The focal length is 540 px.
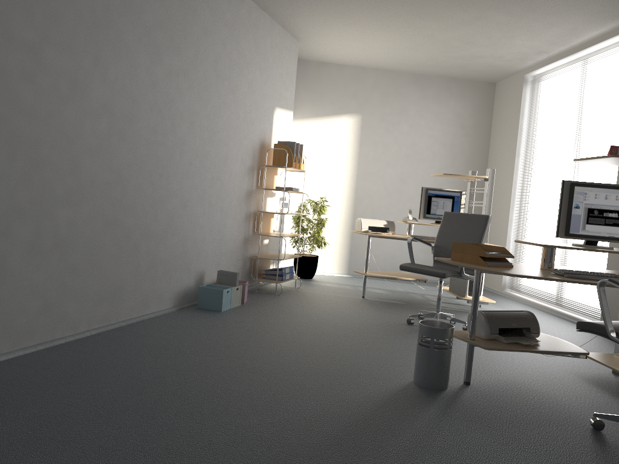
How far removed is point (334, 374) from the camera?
10.7ft

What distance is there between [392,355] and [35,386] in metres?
2.24

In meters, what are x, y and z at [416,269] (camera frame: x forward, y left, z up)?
(4.71, -0.94, -0.33)

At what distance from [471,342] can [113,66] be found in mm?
2936

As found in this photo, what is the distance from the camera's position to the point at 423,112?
7742 millimetres

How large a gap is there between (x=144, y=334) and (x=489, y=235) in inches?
215

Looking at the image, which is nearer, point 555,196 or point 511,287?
point 555,196

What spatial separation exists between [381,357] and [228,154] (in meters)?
2.60

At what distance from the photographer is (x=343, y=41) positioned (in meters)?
6.48

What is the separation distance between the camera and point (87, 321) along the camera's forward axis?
364 cm

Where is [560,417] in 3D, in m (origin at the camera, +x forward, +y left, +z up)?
(2.85, -1.33, -0.99)

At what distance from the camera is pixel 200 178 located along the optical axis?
482 cm

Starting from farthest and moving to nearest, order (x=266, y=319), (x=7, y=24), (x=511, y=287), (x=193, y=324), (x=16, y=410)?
(x=511, y=287) → (x=266, y=319) → (x=193, y=324) → (x=7, y=24) → (x=16, y=410)

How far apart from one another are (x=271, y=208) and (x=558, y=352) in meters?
3.88

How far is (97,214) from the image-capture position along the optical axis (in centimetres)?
363

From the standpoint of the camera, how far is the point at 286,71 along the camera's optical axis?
20.9 feet

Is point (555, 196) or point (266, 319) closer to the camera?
point (266, 319)

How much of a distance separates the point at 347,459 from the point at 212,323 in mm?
2286

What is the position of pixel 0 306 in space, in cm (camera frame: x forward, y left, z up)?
(298, 172, -42)

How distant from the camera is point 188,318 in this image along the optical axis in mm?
4375

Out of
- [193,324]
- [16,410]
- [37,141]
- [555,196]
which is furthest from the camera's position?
[555,196]

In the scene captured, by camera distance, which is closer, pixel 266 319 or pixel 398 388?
pixel 398 388

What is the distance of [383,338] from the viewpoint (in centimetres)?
426
